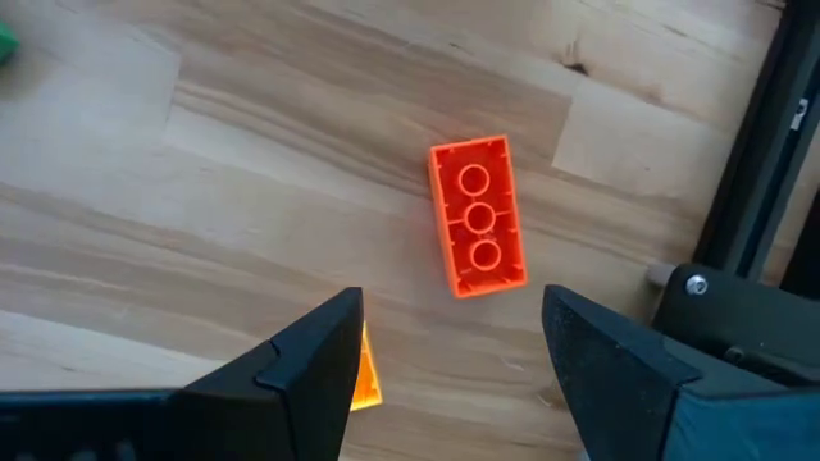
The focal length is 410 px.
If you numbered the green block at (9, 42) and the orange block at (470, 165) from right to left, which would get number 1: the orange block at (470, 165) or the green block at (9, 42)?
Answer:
the orange block
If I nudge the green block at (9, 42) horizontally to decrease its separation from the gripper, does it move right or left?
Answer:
right
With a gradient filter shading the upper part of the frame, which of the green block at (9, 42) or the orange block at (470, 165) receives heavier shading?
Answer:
the green block
